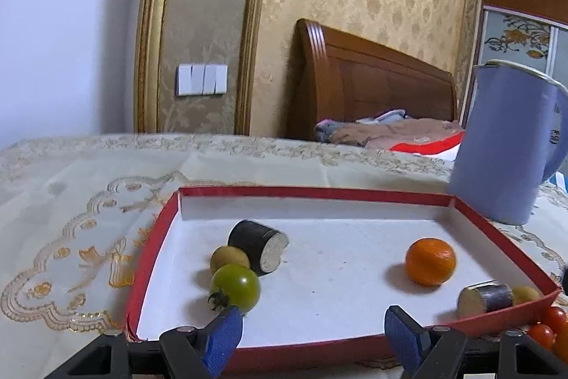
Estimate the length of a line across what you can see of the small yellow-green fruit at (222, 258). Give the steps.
Real size ≈ 2.8 cm
Endpoints: (209, 262), (246, 254)
Size in the image = √((246 − 209)² + (262 − 254)²) = 38 px
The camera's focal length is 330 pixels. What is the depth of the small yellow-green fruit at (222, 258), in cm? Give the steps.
Depth = focal length × real size / size in the image = 330 × 2.8 / 38 = 24.3 cm
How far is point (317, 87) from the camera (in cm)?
117.2
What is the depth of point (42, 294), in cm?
19.0
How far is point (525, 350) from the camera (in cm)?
7.8
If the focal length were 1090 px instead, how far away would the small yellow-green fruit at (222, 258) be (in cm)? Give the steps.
Depth = focal length × real size / size in the image = 1090 × 2.8 / 38 = 80.3 cm
